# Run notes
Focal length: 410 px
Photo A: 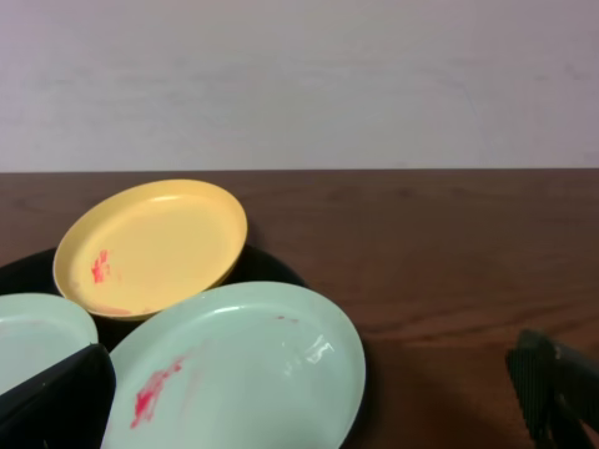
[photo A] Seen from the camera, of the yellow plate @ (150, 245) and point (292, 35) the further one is point (292, 35).
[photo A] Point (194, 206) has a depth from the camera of 443 mm.
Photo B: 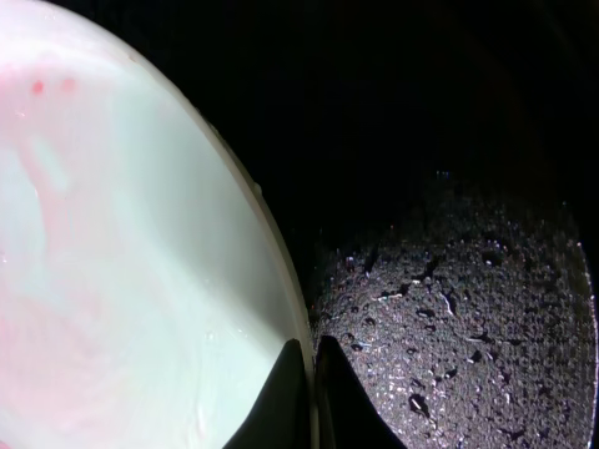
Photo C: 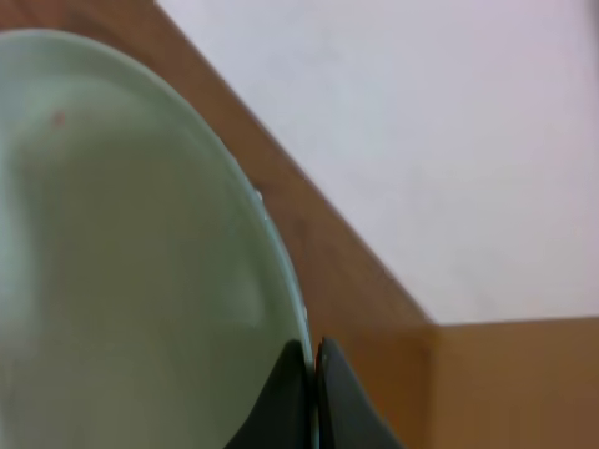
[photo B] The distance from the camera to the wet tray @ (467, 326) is 117 mm.
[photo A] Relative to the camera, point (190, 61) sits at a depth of 541 mm.
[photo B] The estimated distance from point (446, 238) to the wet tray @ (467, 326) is 27 mm.
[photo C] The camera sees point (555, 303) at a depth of 724 mm.
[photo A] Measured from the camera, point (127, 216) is 432 mm away.
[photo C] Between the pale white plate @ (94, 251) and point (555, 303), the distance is 806 mm.
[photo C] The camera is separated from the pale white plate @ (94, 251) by 131 mm.
